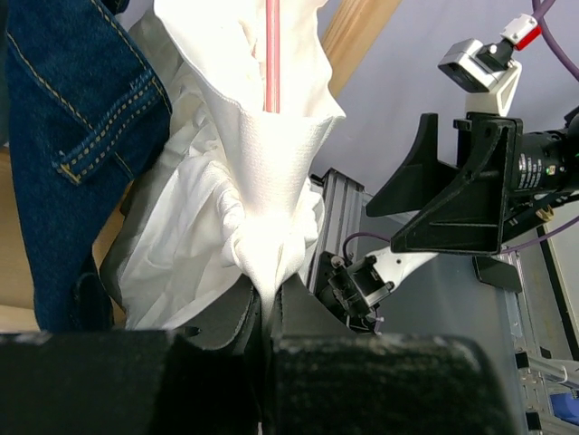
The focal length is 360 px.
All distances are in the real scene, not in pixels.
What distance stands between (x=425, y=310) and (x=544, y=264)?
7.281 ft

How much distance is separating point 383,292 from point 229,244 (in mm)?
445

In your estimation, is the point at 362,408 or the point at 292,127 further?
the point at 292,127

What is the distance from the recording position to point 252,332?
7.5 centimetres

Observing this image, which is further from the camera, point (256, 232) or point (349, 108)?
point (349, 108)

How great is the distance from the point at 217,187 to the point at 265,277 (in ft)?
0.178

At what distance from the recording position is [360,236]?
0.762 metres

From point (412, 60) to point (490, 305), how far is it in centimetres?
58.4

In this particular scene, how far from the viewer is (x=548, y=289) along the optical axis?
2.279 metres

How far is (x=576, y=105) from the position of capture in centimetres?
58.7

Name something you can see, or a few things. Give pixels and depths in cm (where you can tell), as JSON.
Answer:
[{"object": "skirt", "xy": [271, 172], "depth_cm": 11.7}, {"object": "hanger", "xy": [271, 54]}]

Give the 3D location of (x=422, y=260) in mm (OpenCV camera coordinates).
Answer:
(200, 58, 528)

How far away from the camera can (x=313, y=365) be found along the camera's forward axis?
1.24 inches

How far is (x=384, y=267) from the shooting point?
20.86 inches

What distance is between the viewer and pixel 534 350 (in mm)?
790

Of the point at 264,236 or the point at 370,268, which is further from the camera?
the point at 370,268

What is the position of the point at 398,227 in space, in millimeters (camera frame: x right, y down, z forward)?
(257, 13, 825)

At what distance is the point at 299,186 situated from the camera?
4.78 inches
